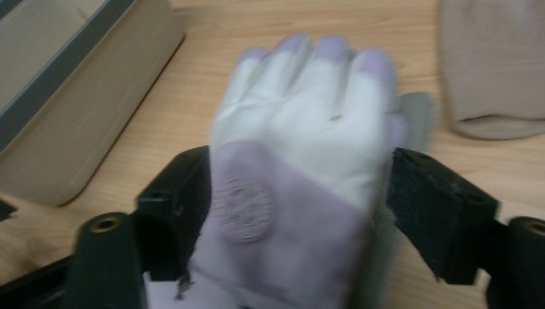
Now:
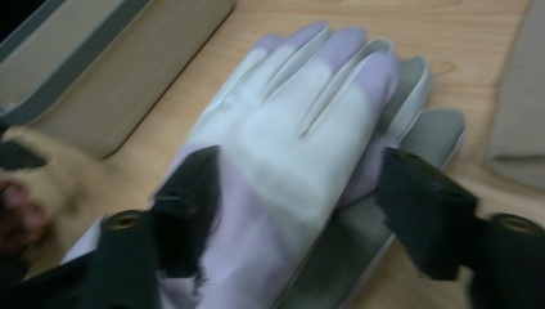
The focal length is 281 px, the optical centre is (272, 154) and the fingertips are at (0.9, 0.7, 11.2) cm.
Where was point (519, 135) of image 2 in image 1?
[469, 103]
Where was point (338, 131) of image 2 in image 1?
[365, 111]
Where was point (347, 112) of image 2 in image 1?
[368, 95]
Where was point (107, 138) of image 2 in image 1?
[70, 179]
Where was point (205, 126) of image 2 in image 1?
[232, 127]
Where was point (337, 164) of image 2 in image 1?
[372, 136]
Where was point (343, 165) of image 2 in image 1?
[377, 136]
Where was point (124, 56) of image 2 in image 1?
[86, 86]
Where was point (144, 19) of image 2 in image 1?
[105, 48]
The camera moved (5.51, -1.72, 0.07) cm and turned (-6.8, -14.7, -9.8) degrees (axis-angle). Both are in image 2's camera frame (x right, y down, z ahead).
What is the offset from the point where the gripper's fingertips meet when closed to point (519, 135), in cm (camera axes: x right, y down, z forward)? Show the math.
Same point in image 1: (469, 103)
Lens distortion: small
Without the rotation = (469, 103) rotated by (6.8, 14.7, 9.8) degrees = (623, 101)
Parallax in x = 623 − 519 = 104 px
Pixels from centre = 623 − 272 = 351 px
Depth = (focal length × move right − pixels from centre × move ahead) ÷ parallax = (281 × 5.51 − 351 × 0.07) ÷ 104 = (1548.31 − 24.57) ÷ 104 = 1523.74 ÷ 104 = 14.7 cm
Right of the camera ≈ 13.1 cm
Down from the camera ≈ -1.0 cm
From the fingertips = (right, down, depth) − fingertips = (13.1, -1.0, 14.7) − (0.9, 0.7, 11.2) = (12.2, -1.7, 3.5) cm
Between the fingers? no
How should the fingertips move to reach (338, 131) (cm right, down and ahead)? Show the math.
Same point in image 1: (365, 111)
Lens distortion: small
Without the rotation = (365, 111) rotated by (6.8, 14.7, 9.8) degrees = (468, 94)
Parallax in x = 468 − 338 = 130 px
Pixels from centre = 468 − 272 = 196 px
Depth = (focal length × move right − pixels from centre × move ahead) ÷ parallax = (281 × 5.51 − 196 × 0.07) ÷ 130 = (1548.31 − 13.72) ÷ 130 = 1534.59 ÷ 130 = 11.8 cm
Right of the camera = (x − centre x) × depth ÷ focal length = (338 − 272) × 11.8 ÷ 281 = 2.8 cm
Down from the camera = (y − centre y) × depth ÷ focal length = (131 − 154) × 11.8 ÷ 281 = -1.0 cm
From the fingertips = (right, down, depth) − fingertips = (2.8, -1.0, 11.8) − (0.9, 0.7, 11.2) = (1.9, -1.7, 0.6) cm
Between the fingers? maybe
